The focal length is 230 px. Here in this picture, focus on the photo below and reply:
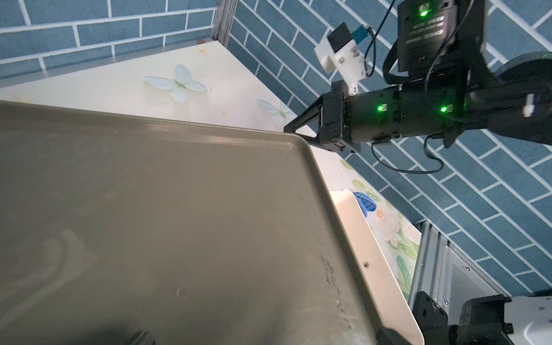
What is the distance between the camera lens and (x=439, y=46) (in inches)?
9.42

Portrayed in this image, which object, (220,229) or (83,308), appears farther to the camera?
(220,229)

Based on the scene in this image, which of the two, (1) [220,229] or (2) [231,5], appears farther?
(2) [231,5]

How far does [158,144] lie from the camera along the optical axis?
144 millimetres

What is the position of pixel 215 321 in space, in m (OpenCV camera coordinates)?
(-0.029, 0.067, 0.104)

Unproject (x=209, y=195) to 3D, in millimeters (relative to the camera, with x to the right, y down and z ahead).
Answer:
(-41, 14, 140)

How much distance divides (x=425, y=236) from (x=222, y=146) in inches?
23.85

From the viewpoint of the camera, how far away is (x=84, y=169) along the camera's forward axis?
0.381 feet

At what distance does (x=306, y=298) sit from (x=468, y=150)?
0.56 metres

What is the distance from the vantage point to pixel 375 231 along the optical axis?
0.51 m

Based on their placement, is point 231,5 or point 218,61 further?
point 231,5

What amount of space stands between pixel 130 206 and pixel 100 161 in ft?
0.10

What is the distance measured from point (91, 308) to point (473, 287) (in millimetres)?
754

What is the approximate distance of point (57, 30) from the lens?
37.8 cm

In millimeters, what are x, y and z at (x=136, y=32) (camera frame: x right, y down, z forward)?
(-283, -260, 489)

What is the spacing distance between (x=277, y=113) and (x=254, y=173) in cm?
43.8

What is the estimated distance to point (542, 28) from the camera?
0.42 m

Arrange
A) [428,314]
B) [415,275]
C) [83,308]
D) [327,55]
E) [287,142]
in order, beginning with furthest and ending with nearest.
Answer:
[415,275] → [428,314] → [327,55] → [287,142] → [83,308]

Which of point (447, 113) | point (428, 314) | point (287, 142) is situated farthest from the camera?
point (428, 314)

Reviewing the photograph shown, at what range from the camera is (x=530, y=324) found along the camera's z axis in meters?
0.28

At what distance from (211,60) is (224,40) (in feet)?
0.48

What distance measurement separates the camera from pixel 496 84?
8.82 inches

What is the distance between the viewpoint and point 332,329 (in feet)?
0.41
